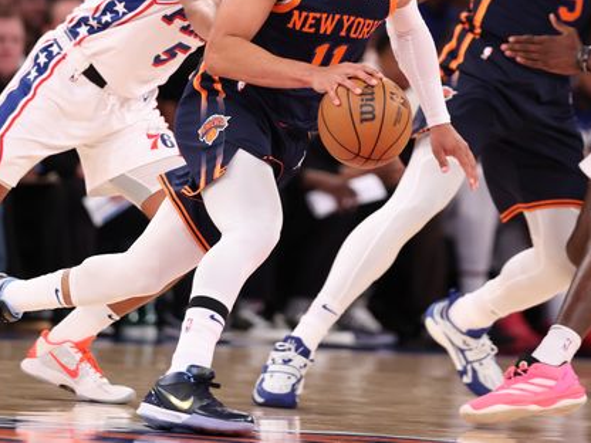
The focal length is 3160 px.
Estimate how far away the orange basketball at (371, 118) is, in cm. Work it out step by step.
Endpoints: (317, 123), (412, 123)
Actual span ≈ 27.7 cm
Apparent span = 412 − 317 = 95 px
Distance from the camera = focal length × actual span ÷ apparent span = 3160 × 27.7 ÷ 95 = 921.4 cm
